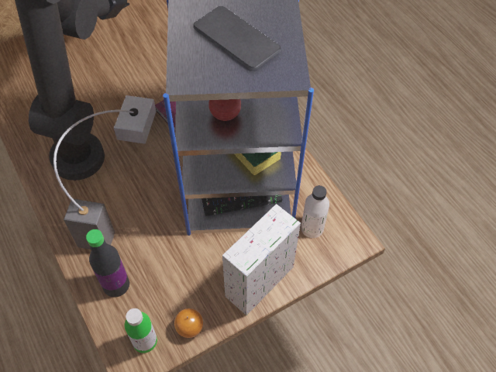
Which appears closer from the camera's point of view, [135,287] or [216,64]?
[216,64]

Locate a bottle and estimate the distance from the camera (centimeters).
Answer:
(140, 331), 116.2 centimeters

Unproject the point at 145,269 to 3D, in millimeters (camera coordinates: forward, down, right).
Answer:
(1358, 188, -232)

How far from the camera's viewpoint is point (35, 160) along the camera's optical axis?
1.518 metres

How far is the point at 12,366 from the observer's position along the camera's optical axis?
2083 millimetres

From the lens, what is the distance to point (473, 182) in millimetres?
2501

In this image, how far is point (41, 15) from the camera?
3.754 feet

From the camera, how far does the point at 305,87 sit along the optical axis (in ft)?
3.297

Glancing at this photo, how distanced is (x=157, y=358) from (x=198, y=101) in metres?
0.536

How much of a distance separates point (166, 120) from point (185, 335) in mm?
597

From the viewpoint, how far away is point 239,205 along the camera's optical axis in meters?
1.415

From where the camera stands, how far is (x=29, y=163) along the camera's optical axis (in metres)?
1.512

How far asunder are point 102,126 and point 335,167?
122.6 cm

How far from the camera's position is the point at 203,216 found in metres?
1.414

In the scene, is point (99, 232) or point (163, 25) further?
point (163, 25)

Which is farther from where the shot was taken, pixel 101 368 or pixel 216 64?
pixel 101 368

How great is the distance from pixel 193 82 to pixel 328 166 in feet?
5.233

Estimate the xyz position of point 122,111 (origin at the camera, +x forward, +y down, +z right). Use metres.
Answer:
(1.534, -0.189, -0.320)
